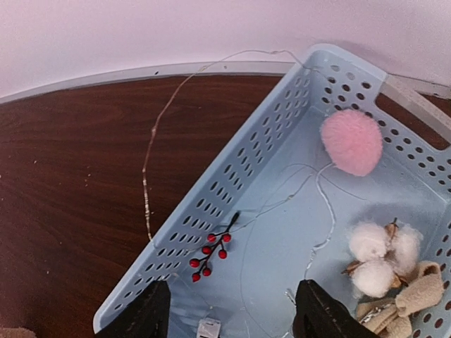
Q1. Were the pink ball exchanged with an item placed at the very middle of the picture, in which direction, right or left, would the pink ball be carried?
A1. Left.

Q2. If you widened the canvas to add room next to the red berry sprig on the side away from the pink ball, which edge would you extend, left or right?
A2. Left.

Q3. If a level laser beam moves upward across the image from its bottom, which of the pink ball or the red berry sprig does it cross first?
A3. The red berry sprig.

